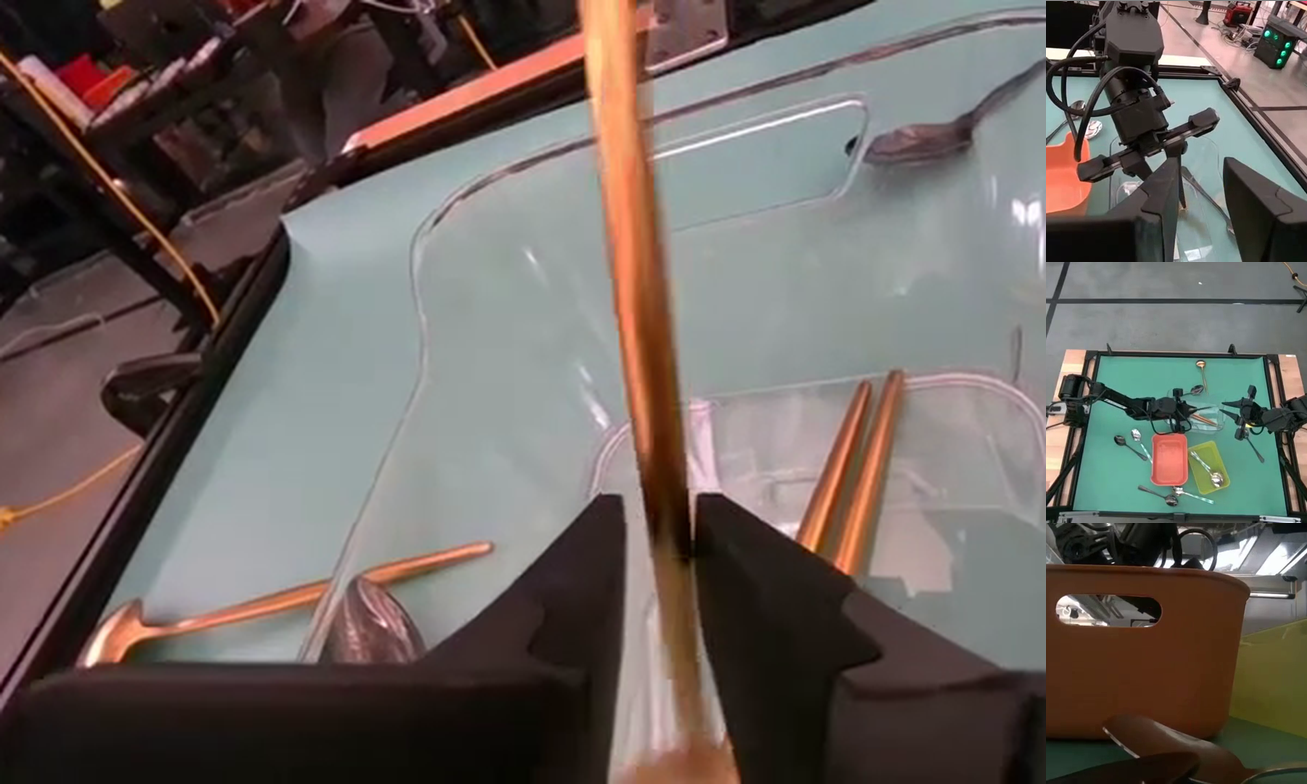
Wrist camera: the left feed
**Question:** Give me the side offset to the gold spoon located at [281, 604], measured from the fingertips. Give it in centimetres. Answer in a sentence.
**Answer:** Seen from the wrist camera, the gold spoon located at [281, 604] is offset from the fingertips by 13.3 cm left.

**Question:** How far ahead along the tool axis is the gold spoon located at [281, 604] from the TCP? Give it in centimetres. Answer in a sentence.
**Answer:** In the gripper's forward direction, the gap from the tips to the gold spoon located at [281, 604] measures 13.6 cm.

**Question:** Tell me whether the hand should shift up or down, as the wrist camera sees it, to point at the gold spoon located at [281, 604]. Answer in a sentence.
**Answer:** To point straight at the gold spoon located at [281, 604], the robot's hand shifts in its camera picture down.

